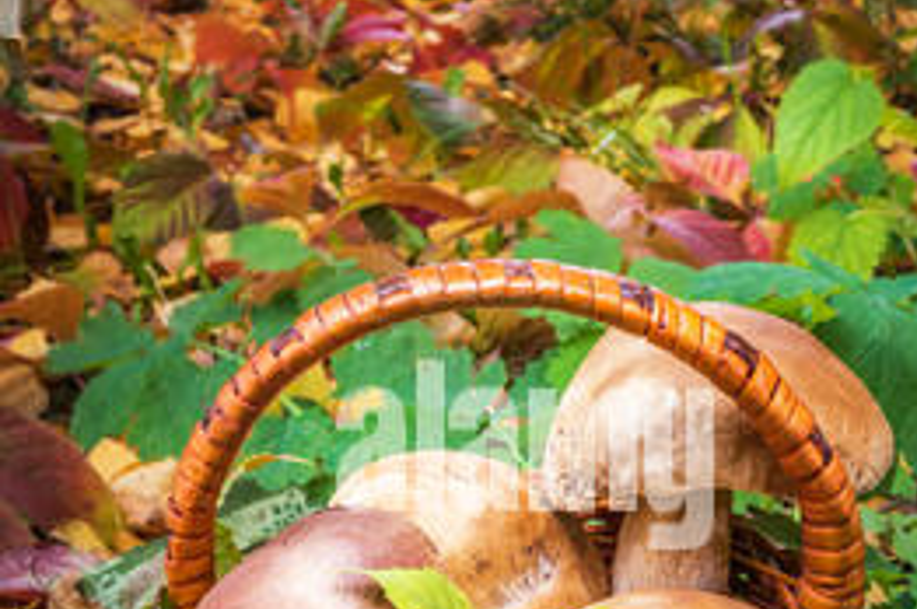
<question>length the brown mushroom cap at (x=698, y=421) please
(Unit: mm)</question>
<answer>130 millimeters.</answer>
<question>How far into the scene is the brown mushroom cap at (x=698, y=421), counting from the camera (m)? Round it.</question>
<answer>0.91 meters.</answer>
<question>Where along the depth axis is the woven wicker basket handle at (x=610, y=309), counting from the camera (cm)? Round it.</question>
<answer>86 centimeters.</answer>
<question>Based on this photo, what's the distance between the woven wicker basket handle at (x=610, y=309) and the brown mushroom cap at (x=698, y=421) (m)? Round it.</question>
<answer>0.07 meters.</answer>
